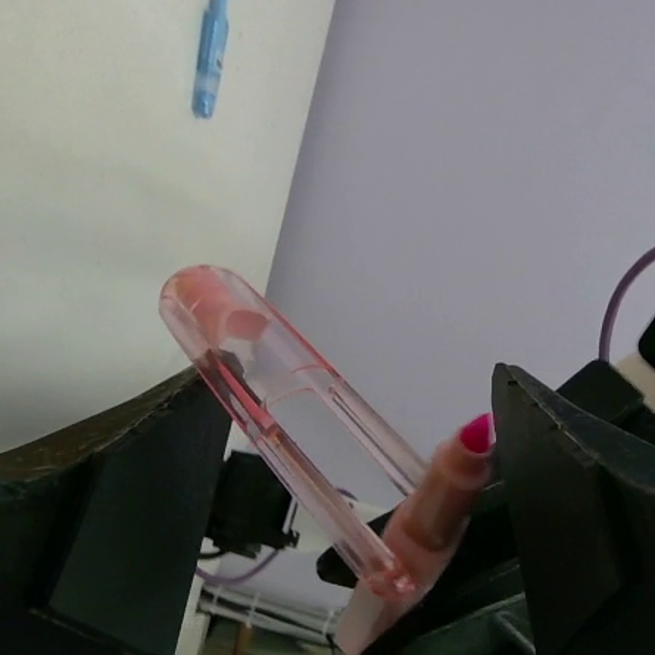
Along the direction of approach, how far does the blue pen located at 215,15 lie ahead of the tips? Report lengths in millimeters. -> Approx. 393 mm.
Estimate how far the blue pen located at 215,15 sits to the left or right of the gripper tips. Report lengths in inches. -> About 5.3 in to the left, I think.
